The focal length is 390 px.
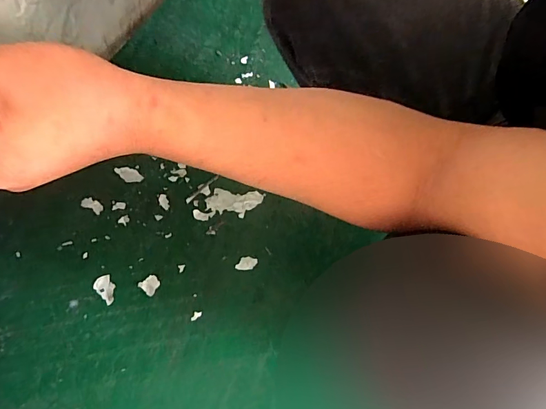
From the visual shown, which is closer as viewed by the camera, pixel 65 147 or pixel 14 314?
pixel 65 147

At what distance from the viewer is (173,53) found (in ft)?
2.90

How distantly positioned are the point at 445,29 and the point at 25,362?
709 mm

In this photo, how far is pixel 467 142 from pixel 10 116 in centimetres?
28.3

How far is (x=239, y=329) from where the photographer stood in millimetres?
613

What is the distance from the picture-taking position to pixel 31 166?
0.694 feet

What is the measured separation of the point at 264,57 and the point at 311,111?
70.0cm

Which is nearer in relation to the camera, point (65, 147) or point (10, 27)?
point (65, 147)

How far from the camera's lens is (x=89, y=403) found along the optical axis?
1.802ft

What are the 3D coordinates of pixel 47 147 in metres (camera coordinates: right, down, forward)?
(-0.122, -0.031, 0.209)

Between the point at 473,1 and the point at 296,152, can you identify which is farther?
the point at 473,1

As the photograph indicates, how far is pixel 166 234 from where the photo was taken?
0.68 m

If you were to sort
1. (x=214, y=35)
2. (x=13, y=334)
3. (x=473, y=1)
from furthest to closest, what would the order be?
(x=214, y=35) > (x=13, y=334) > (x=473, y=1)

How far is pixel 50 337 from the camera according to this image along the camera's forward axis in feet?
1.92

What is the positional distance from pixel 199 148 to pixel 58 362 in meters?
0.51

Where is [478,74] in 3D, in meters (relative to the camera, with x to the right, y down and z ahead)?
(0.219, -0.138, 0.423)

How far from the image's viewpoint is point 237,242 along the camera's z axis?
2.223 feet

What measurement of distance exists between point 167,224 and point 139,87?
0.49m

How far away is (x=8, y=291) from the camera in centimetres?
61.6

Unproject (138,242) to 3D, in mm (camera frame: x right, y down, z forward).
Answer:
(-235, 67, 673)

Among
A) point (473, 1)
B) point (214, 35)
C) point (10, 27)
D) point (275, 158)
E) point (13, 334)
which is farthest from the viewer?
point (214, 35)

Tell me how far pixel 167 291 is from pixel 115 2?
0.42 metres

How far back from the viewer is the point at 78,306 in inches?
24.06
